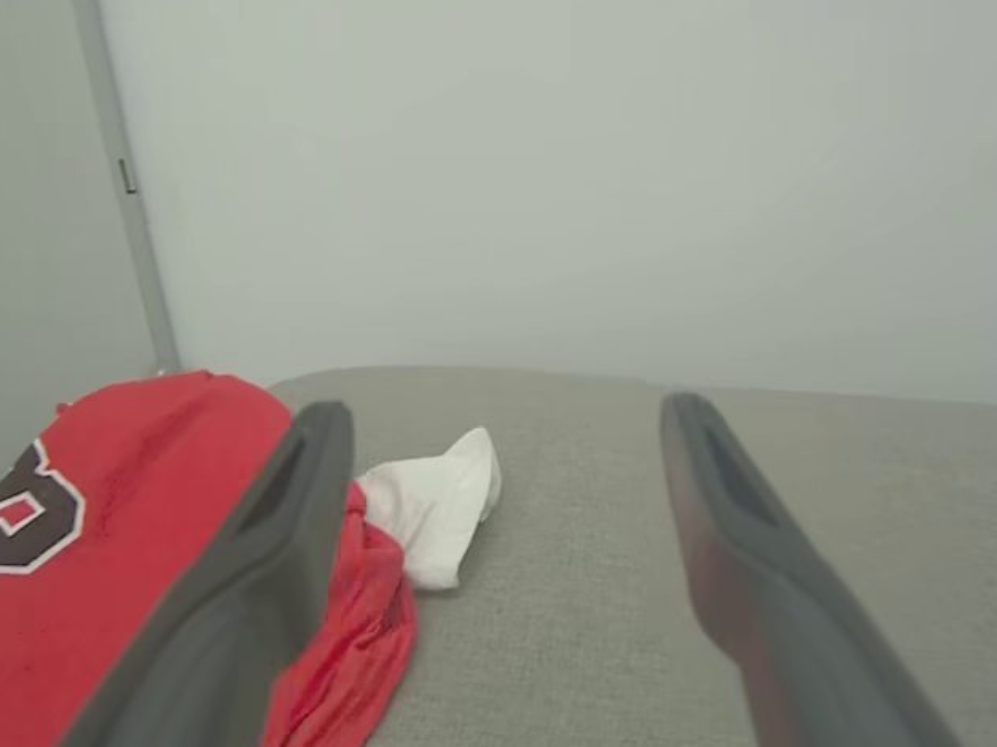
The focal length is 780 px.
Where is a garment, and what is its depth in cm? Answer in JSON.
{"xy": [435, 496], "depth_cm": 34.9}
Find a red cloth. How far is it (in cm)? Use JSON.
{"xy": [117, 496], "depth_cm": 34.2}
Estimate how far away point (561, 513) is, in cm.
38.3
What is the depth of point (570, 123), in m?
0.675
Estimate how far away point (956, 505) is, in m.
0.381
